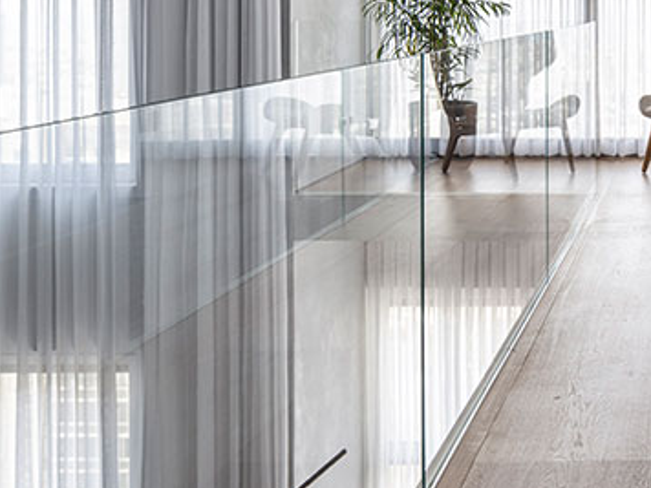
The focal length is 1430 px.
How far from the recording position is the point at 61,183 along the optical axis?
1257 mm

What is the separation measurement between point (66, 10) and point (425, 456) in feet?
16.3

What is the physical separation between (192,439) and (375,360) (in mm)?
1044

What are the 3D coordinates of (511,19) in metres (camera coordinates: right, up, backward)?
(1.18, 1.43, -8.99)

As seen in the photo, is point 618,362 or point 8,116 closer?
point 618,362

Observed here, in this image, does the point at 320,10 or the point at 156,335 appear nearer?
the point at 156,335

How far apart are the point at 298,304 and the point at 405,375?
2.24 feet

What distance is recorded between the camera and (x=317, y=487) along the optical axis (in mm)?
2074

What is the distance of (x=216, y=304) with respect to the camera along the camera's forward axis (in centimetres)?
166

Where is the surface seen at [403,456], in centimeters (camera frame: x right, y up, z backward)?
(15, -39, -268)

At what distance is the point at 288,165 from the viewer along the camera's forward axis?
81.1 inches

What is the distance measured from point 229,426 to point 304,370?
0.41 m

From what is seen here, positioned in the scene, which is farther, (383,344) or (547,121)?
(547,121)

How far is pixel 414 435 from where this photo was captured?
2751 mm

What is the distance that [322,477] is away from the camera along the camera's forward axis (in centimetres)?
211

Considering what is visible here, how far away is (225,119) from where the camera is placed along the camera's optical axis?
173 cm

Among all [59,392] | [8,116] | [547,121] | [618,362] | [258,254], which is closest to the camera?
[59,392]

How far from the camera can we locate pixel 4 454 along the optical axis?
1.13 meters

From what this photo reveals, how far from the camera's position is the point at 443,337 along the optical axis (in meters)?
3.15

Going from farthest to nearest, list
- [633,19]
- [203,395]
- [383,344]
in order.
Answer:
[633,19]
[383,344]
[203,395]

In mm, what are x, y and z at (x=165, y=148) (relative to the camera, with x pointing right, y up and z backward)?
(-172, 102, -1529)

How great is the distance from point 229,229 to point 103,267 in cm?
41

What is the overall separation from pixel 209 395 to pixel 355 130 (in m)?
1.09
